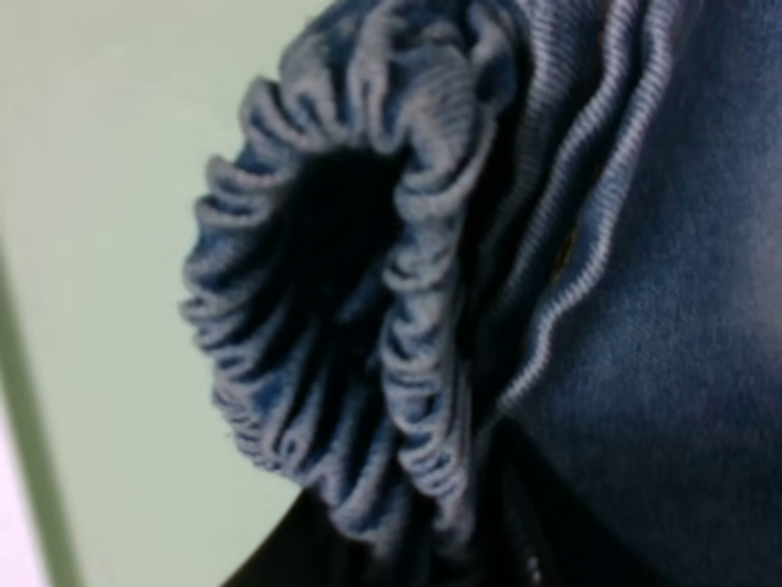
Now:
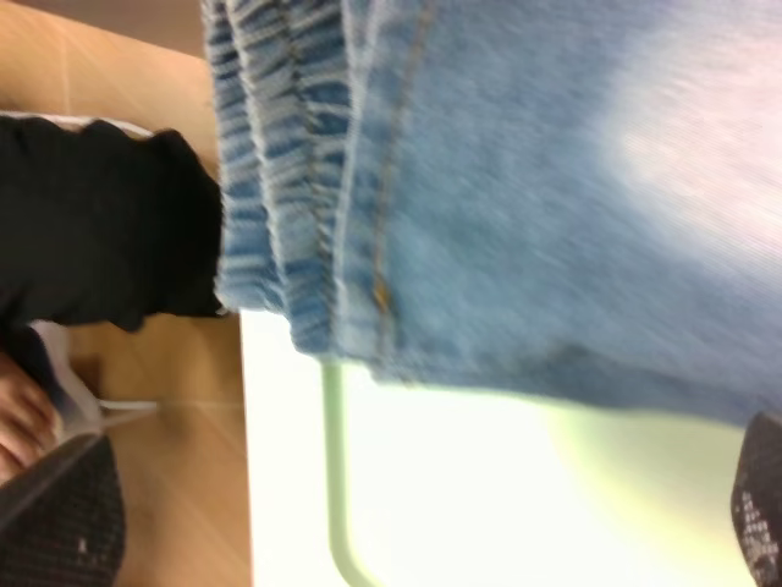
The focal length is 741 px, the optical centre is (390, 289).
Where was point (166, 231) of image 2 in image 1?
out of view
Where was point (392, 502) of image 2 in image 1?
out of view
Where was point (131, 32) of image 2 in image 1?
out of view
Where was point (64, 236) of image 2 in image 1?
out of view
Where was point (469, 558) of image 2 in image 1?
out of view
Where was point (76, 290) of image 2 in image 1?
out of view
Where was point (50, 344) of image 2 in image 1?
out of view
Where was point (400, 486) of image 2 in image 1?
out of view
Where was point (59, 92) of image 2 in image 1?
out of view
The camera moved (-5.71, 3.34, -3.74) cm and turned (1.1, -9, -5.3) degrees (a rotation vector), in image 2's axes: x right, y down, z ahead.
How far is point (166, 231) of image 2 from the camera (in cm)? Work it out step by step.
Match in image 1: out of view, so can't triangulate
Estimated depth ~ 62.1 cm
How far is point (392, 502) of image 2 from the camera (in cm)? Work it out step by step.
Match in image 1: out of view, so can't triangulate
Estimated depth ~ 31.6 cm
